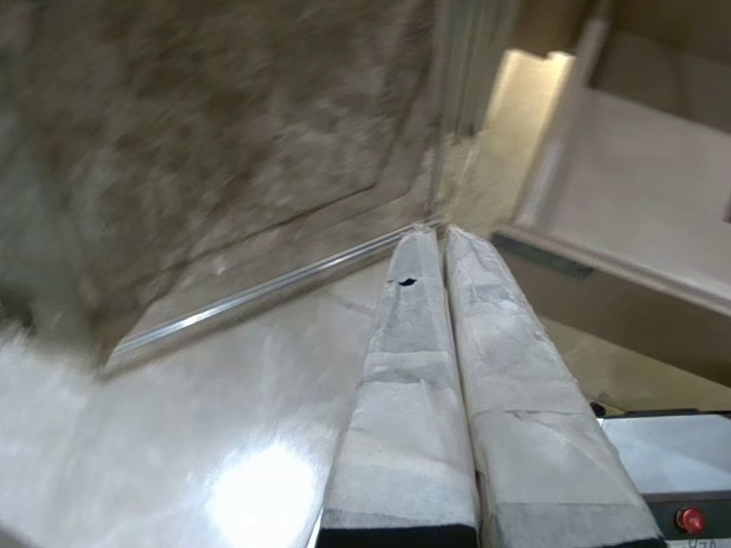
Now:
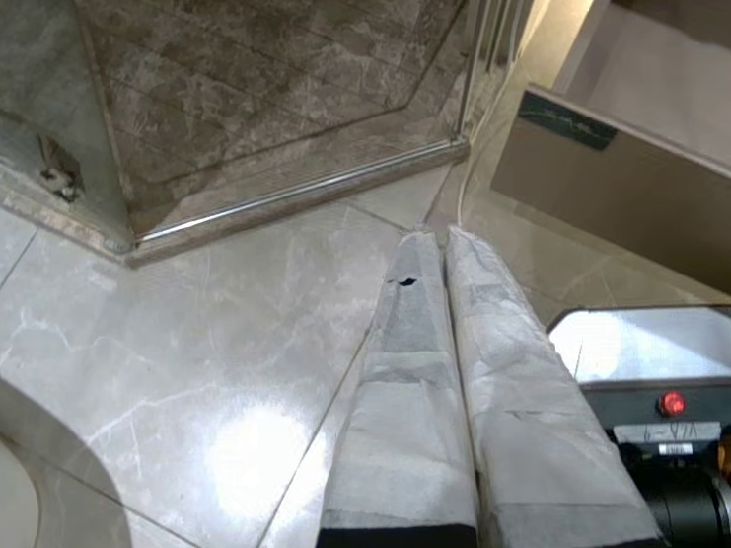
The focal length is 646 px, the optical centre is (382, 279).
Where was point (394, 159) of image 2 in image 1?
[366, 245]
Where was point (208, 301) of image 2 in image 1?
[185, 410]
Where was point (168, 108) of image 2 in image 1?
[126, 207]
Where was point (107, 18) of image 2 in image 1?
[56, 112]
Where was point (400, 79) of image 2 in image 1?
[366, 156]
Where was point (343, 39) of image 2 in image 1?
[305, 118]
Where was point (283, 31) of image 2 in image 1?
[241, 113]
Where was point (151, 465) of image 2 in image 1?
out of view
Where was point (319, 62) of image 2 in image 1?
[281, 145]
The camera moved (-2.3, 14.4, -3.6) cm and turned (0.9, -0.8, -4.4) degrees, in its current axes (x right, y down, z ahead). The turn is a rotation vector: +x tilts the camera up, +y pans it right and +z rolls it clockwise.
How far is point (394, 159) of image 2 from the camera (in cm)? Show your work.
Match in image 1: (366, 245)
Lens distortion: small
With the camera's turn undone = (366, 245) rotated by (-0.9, 0.8, 4.4) degrees = (377, 254)
Parallax in y = 254 - 159 = 95 px
Pixels from centre = 254 - 279 = -25 px
Depth = (focal length · move down - pixels from centre · move ahead) / parallax = (646 · 14.4 - (-25) · (-3.6)) / 95 = (9302.4 - 90) / 95 = 9212.4 / 95 = 97.0 cm
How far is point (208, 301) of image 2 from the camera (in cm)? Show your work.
Match in image 1: (185, 410)
Lens distortion: small
With the camera's turn undone = (185, 410) rotated by (-0.9, 0.8, 4.4) degrees = (184, 405)
Parallax in y = 405 - 301 = 104 px
Pixels from centre = 405 - 279 = 126 px
Depth = (focal length · move down - pixels from centre · move ahead) / parallax = (646 · 14.4 - 126 · (-3.6)) / 104 = (9302.4 - (-453.6)) / 104 = 9756 / 104 = 93.8 cm
